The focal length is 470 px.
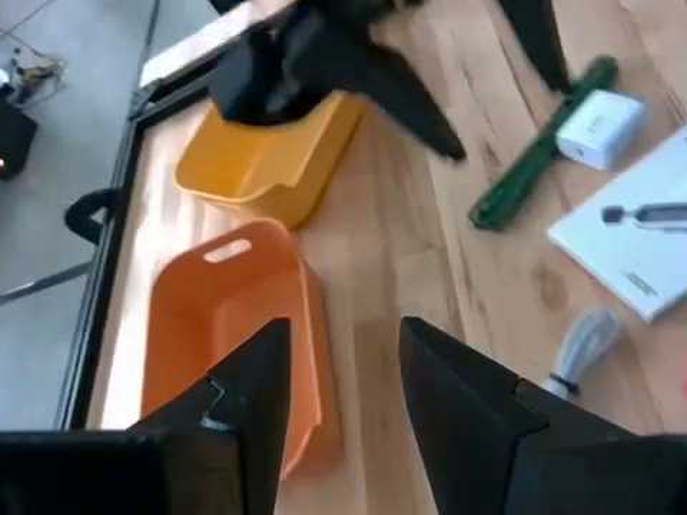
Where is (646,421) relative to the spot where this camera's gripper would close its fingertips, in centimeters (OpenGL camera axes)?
(17.0, -7.4, -16.4)

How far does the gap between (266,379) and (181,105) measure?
0.678m

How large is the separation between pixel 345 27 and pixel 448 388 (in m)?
0.159

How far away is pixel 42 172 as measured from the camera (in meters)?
3.104

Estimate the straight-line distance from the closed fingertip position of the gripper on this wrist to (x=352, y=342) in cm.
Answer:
27.4

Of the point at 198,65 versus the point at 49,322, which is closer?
the point at 198,65

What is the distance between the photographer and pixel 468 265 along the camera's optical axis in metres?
0.365

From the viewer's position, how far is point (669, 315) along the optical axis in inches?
11.51

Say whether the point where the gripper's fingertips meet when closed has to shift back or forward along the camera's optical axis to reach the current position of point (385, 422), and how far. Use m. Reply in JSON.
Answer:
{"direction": "forward", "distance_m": 0.228}

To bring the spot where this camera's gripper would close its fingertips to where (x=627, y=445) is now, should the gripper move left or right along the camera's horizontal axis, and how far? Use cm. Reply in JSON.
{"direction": "right", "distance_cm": 2.1}

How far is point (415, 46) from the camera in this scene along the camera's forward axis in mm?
504

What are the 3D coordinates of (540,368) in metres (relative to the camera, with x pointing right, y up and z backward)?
(0.128, -0.073, -0.310)

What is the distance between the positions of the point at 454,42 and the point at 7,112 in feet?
12.537

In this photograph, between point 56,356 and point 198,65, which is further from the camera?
point 56,356

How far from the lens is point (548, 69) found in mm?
159

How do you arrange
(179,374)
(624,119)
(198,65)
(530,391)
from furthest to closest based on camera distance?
1. (198,65)
2. (179,374)
3. (624,119)
4. (530,391)

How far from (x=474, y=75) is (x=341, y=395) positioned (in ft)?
1.050

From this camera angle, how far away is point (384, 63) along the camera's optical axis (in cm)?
20.2

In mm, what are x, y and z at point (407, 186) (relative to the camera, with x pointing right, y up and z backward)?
(57, 64, -427)

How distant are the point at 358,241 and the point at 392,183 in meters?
0.063

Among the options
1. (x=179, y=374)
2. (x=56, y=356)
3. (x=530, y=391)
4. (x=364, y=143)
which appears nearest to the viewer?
(x=530, y=391)

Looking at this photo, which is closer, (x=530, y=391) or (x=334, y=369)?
(x=530, y=391)

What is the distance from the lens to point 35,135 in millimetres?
3377

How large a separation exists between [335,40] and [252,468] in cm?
16.8

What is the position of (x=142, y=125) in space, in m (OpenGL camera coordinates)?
(-0.308, 0.202, -0.688)

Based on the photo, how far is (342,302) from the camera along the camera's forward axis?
40.1 centimetres

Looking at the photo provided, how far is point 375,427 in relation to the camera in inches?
13.39
